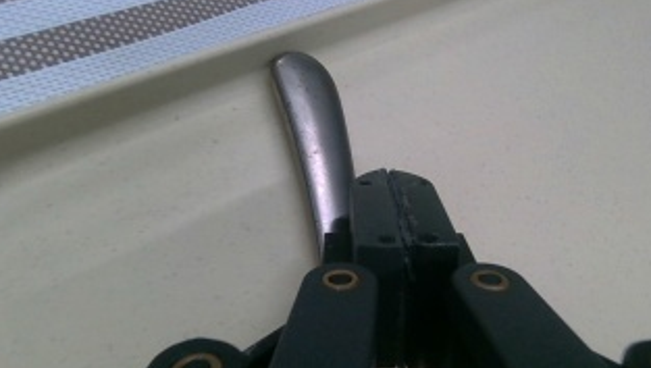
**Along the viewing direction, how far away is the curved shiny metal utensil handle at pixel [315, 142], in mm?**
111 mm

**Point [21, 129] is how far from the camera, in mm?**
98 mm

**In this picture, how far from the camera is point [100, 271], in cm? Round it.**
10 cm

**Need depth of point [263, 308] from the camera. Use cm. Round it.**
10 cm

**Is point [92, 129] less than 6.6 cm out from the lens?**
No

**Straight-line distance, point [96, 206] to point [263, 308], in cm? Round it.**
4 cm

